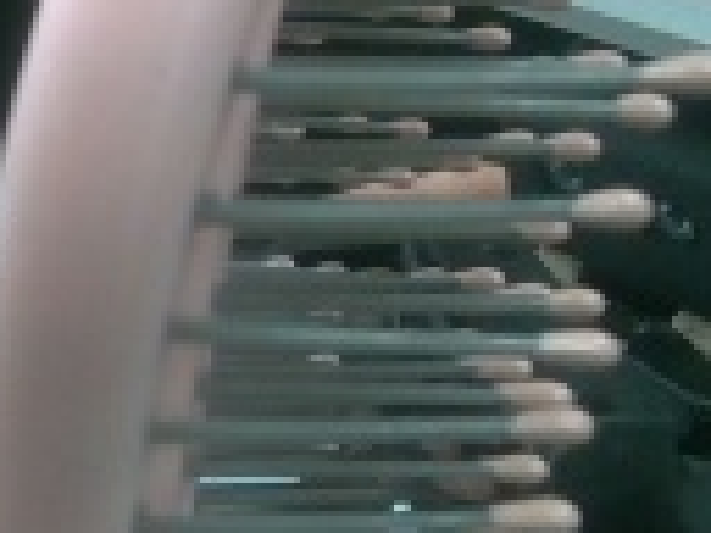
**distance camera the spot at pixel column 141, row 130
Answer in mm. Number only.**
56

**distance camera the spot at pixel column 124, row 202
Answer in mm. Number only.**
57

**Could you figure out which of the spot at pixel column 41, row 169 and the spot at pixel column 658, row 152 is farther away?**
spot at pixel column 658, row 152

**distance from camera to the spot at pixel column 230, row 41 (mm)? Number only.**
57

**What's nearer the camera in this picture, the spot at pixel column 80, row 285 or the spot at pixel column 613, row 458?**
spot at pixel column 80, row 285

